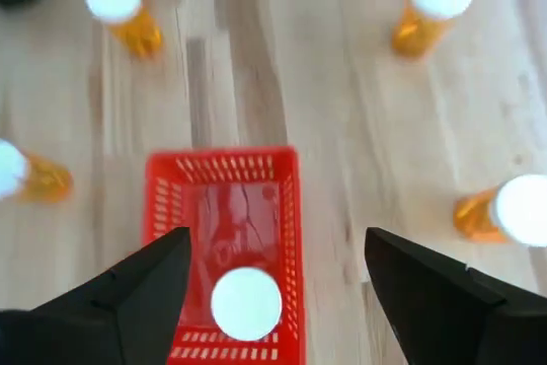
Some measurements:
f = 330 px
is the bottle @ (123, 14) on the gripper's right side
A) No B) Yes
A

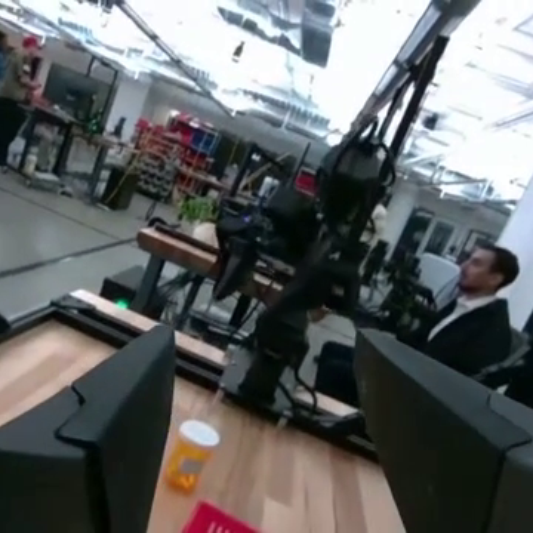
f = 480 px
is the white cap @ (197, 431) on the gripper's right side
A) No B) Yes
A

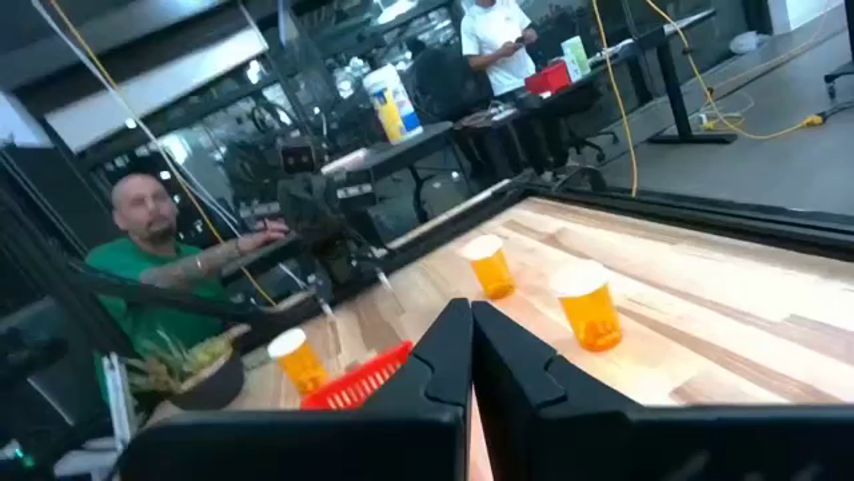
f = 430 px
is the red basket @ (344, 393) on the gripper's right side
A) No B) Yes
A

